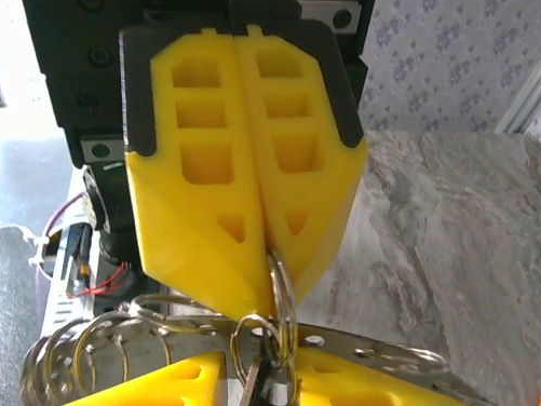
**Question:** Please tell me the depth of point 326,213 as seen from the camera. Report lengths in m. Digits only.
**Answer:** 0.084

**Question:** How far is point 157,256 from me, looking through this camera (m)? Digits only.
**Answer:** 0.089

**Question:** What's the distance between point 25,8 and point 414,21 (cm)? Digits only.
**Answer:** 72.8

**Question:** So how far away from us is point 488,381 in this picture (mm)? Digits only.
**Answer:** 465

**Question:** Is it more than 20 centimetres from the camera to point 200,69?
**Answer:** No

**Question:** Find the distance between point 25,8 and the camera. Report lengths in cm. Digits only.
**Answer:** 10.4

